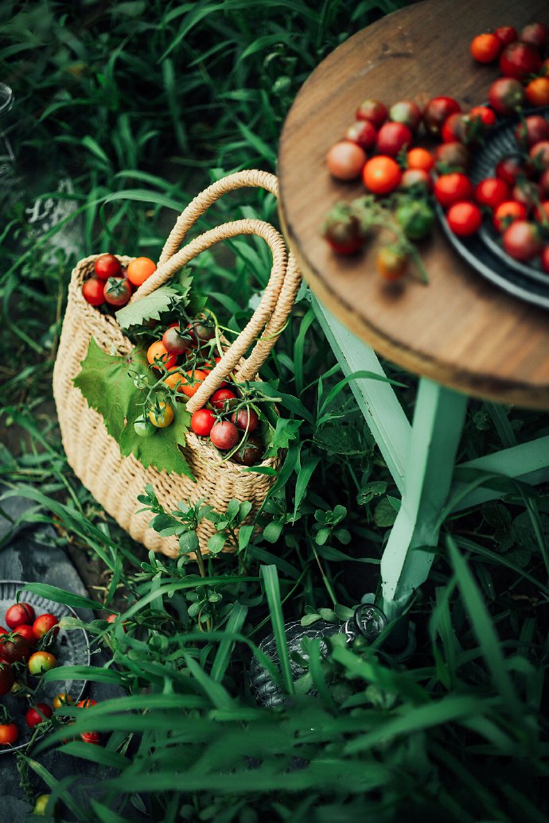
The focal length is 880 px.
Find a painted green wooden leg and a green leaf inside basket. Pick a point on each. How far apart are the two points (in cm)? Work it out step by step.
Painted green wooden leg: at (422, 493), depth ≈ 75.2 cm
Green leaf inside basket: at (127, 407), depth ≈ 91.8 cm
Offset in the image plane ≈ 29.1 cm
Depth offset = 91.8 - 75.2 = 16.6 cm
Straight-line distance = √(offset in the image plane² + depth offset²) = √(29.1² + 16.6²) = 33.5 cm
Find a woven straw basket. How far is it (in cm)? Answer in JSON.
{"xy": [110, 335], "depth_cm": 96.1}
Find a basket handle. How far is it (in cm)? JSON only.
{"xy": [270, 298], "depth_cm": 84.0}
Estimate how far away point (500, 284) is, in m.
0.671
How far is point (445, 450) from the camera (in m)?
0.723
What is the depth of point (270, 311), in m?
0.844
